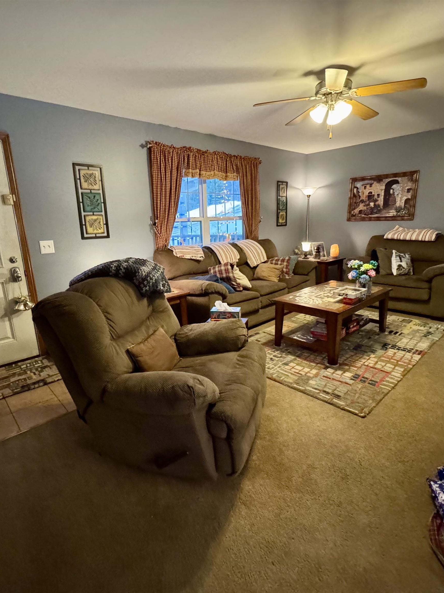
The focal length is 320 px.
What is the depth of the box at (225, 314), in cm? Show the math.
Opposite edges: (210, 313), (240, 313)
Physical size ≈ 24.1 cm
Size in pixels = 240 - 210 = 30 px
Depth = focal length × physical size / size in pixels = 320 × 24.1 / 30 = 257.1 cm
